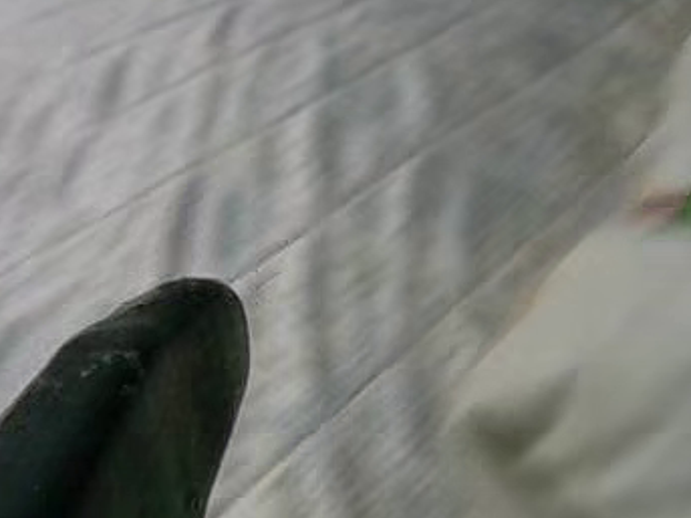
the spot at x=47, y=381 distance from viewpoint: 2.9 inches.
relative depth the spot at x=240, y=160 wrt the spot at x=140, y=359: 16.4 inches.
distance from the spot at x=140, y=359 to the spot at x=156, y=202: 15.9 inches.
